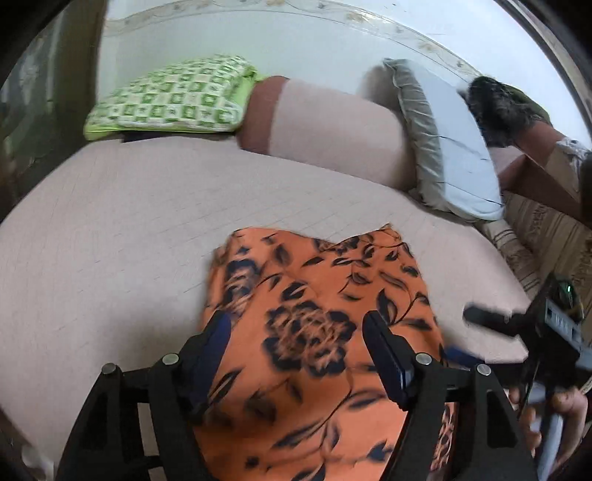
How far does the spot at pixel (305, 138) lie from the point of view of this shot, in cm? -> 57.1 cm
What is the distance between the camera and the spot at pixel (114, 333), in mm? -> 160 mm
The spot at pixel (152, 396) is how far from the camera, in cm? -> 4.9 cm
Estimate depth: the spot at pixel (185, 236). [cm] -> 28.2 cm
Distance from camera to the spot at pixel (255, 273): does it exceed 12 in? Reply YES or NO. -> NO
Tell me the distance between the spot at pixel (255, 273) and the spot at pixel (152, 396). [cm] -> 17.4 cm
